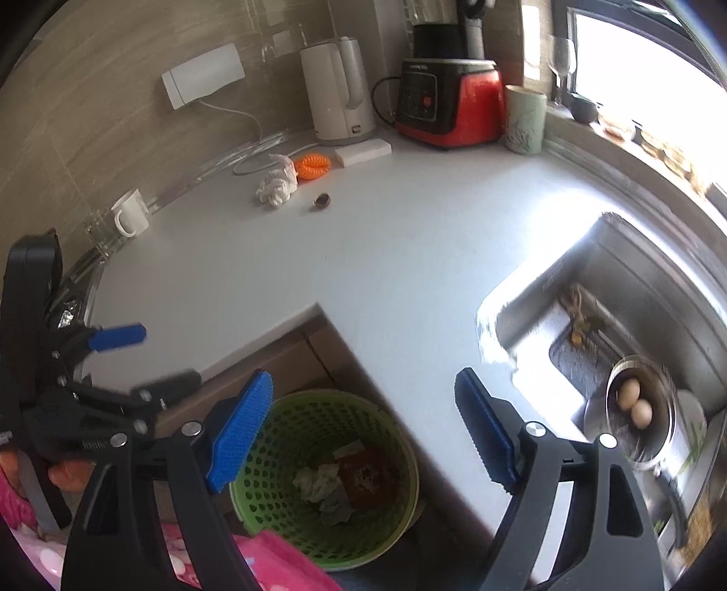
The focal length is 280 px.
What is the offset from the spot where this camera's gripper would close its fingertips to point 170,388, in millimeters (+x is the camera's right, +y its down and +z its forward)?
(-116, 16, 3)

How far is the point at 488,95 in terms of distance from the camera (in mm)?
400

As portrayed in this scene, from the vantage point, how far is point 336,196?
0.411m

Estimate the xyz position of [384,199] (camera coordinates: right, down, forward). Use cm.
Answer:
(3.1, -14.4, 38.5)

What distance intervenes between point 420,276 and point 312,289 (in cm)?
11.5

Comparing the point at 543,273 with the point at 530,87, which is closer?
the point at 543,273

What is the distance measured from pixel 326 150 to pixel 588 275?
61.2 cm

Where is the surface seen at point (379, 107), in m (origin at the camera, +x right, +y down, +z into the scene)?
(0.040, -0.471, 0.568)

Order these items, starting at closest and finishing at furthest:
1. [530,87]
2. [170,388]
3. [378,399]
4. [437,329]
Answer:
[170,388], [378,399], [437,329], [530,87]

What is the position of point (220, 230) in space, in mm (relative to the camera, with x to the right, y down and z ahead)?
(-239, -115, 416)

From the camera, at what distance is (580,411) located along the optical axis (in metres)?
0.332

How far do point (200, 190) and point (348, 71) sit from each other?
1.425 ft

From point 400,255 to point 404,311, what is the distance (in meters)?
0.077

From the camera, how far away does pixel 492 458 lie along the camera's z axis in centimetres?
7.0

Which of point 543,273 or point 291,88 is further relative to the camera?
point 291,88

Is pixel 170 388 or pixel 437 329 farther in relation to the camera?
pixel 437 329

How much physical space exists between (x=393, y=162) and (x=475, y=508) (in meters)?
0.511

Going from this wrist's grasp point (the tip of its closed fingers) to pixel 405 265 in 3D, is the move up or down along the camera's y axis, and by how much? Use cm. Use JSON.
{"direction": "up", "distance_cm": 7.4}

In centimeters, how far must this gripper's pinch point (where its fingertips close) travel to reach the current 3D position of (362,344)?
11.8

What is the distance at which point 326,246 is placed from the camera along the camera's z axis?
339 millimetres

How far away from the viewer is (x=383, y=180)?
1.386 ft

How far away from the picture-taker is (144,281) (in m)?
0.376

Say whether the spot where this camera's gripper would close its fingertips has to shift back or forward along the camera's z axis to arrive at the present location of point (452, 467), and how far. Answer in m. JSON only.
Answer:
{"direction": "forward", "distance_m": 0.042}

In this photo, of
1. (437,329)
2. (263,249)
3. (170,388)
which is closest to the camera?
(170,388)

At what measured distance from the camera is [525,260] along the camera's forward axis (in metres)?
0.279

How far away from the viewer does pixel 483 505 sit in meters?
0.147

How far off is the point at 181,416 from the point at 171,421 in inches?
0.75
